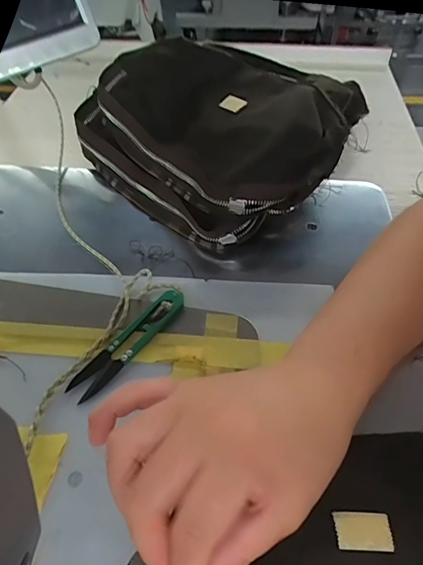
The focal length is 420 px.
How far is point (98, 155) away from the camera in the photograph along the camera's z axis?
43.3 centimetres

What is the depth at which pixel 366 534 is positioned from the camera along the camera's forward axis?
0.752 feet

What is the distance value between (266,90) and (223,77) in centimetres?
4.8

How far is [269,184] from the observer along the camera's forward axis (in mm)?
341

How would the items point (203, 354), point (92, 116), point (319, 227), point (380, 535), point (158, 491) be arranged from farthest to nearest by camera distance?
1. point (92, 116)
2. point (319, 227)
3. point (203, 354)
4. point (380, 535)
5. point (158, 491)

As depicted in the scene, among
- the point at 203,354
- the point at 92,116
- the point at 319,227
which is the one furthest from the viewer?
the point at 92,116

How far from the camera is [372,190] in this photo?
42.0 cm

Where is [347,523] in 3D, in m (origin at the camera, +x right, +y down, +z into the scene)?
(0.076, 0.134, 0.232)

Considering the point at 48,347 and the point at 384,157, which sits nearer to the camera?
the point at 48,347

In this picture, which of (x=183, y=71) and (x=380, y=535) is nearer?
(x=380, y=535)

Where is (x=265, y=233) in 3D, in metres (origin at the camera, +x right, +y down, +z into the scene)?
(0.053, -0.048, 0.407)

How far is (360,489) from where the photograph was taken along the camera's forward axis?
243 millimetres

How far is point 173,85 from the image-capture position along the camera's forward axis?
17.35 inches

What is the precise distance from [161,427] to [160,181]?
27.5 centimetres

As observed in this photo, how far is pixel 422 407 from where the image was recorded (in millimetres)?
387

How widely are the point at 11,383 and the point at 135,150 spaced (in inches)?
9.91

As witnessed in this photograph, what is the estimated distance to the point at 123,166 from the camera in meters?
0.424

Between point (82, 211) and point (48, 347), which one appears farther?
point (82, 211)

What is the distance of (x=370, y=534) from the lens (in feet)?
0.753

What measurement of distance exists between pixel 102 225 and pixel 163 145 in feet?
0.342

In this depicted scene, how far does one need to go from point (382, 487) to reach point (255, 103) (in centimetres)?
34.1

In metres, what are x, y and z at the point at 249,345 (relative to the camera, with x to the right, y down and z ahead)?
(0.028, 0.046, 0.308)

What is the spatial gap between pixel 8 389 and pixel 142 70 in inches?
13.47
